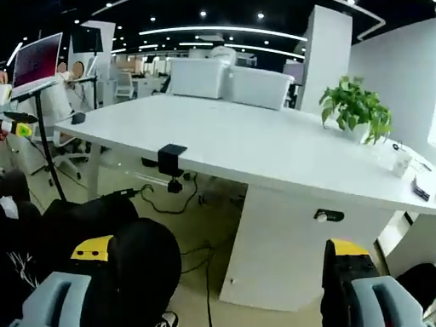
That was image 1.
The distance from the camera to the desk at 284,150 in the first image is 47.1 cm.
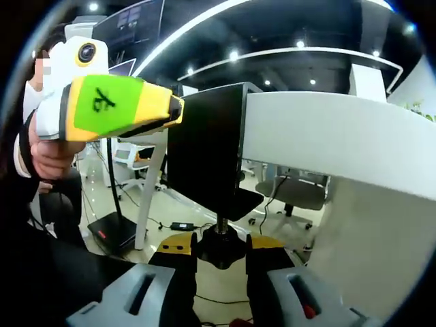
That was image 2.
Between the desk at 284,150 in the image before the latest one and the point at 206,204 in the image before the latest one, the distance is 98.0 cm.
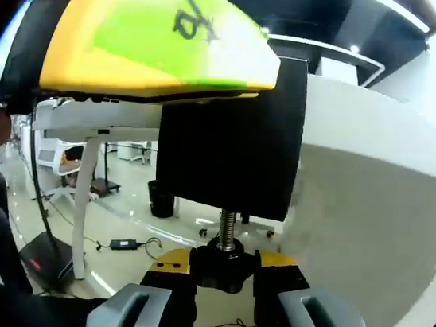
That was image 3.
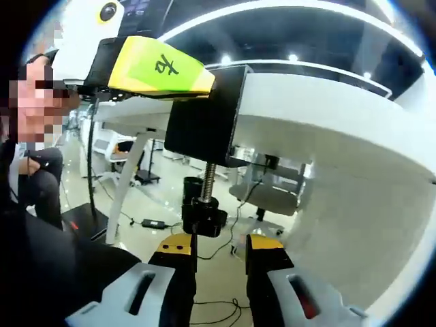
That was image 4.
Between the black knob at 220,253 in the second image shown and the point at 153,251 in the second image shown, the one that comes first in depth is the black knob at 220,253 in the second image shown.
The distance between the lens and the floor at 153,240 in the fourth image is 80.1 cm.
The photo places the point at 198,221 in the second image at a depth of 118.5 cm.
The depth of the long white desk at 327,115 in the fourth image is 4.8 cm.
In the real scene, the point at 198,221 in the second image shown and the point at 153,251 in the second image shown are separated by 52.0 cm, point to point.
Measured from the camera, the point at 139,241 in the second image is 69.5 cm away.
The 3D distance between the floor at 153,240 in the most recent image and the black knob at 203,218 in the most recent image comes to 97.0 cm.
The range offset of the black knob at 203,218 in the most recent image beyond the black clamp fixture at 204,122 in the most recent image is 2.4 cm.
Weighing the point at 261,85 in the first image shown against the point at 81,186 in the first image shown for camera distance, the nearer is the point at 261,85 in the first image shown.
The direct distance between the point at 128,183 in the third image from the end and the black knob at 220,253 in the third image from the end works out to 182.4 cm.
